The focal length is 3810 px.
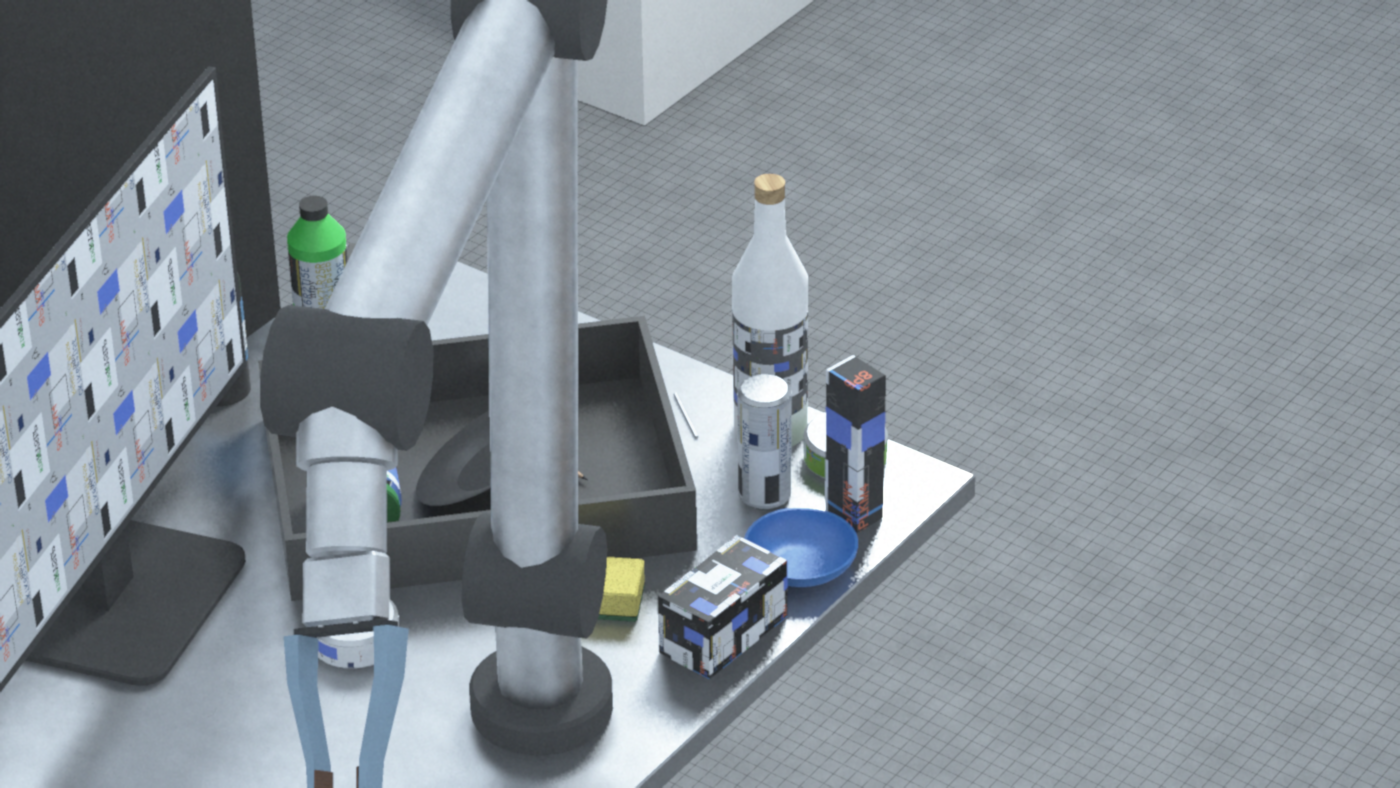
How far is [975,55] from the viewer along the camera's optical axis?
5.673 metres

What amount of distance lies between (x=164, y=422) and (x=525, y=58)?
748mm

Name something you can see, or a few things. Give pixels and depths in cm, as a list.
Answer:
- box (855, 442): 370.0 cm
- can (764, 441): 374.2 cm

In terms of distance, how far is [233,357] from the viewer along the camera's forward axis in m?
3.818

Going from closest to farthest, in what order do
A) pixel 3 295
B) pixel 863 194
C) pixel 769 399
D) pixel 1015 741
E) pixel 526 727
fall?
pixel 526 727 < pixel 769 399 < pixel 3 295 < pixel 1015 741 < pixel 863 194

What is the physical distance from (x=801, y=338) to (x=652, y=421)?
200 millimetres

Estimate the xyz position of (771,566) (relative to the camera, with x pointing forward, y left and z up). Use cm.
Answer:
(361.3, -6.8, -16.3)

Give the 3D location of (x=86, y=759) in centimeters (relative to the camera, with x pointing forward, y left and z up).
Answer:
(351.2, 56.5, -33.7)

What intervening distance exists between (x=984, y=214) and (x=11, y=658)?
2.187m

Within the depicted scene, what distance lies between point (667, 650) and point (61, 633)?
58.0 centimetres

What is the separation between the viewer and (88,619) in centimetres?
365.9

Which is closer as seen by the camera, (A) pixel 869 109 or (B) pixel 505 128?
(B) pixel 505 128

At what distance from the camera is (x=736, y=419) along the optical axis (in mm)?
3881

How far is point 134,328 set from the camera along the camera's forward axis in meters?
3.581

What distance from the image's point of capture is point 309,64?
18.632 ft

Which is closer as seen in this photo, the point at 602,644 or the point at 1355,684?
the point at 602,644

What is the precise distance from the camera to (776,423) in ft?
12.243

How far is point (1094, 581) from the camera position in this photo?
467.5 centimetres
